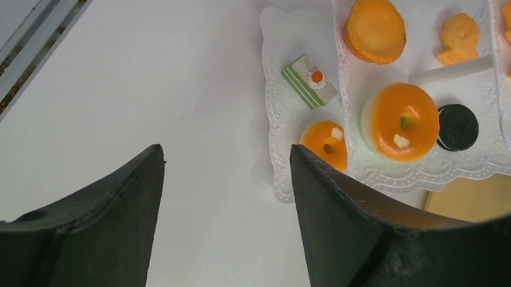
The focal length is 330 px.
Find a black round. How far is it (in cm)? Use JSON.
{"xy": [458, 126], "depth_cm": 31.5}
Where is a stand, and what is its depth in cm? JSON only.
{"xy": [288, 42], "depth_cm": 42.6}
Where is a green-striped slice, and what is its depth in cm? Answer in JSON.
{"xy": [311, 80], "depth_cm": 39.8}
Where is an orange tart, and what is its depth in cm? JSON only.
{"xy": [399, 121], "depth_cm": 27.8}
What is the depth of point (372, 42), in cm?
28.3
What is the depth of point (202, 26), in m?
0.424
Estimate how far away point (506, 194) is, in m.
0.482
